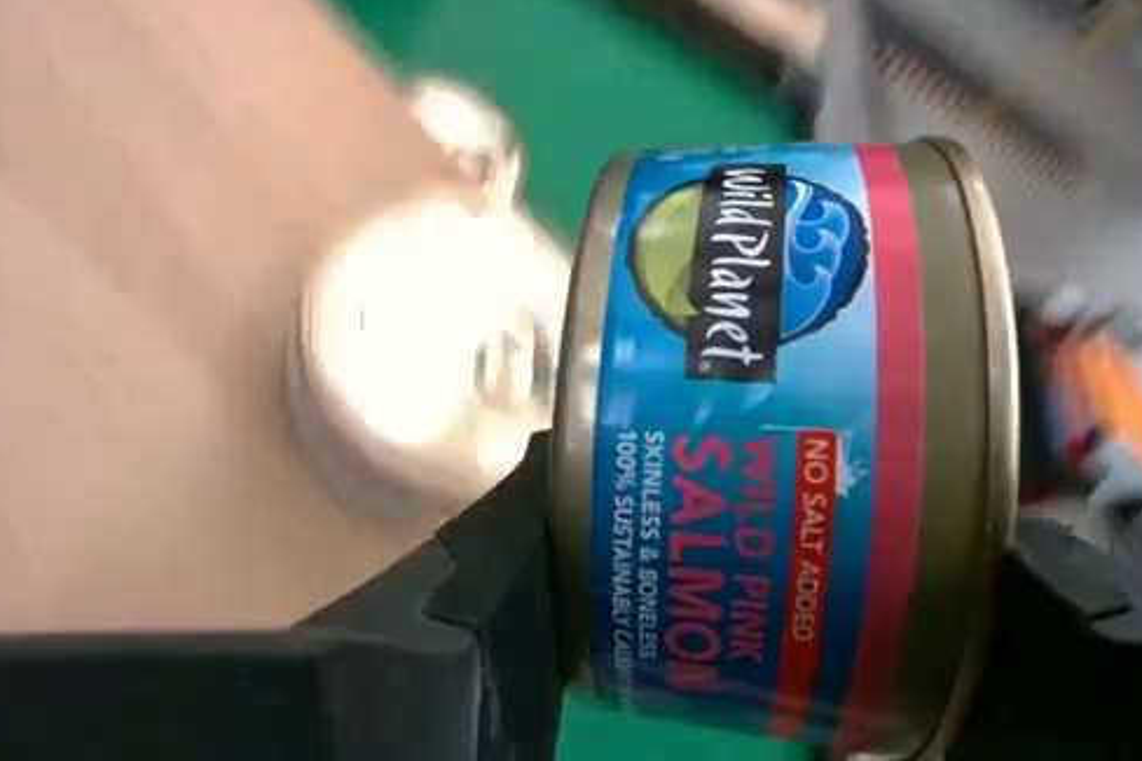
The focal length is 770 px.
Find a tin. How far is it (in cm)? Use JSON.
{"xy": [789, 410], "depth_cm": 7.7}
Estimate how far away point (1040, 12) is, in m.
4.22
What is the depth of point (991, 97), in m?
3.40
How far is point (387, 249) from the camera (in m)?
0.20
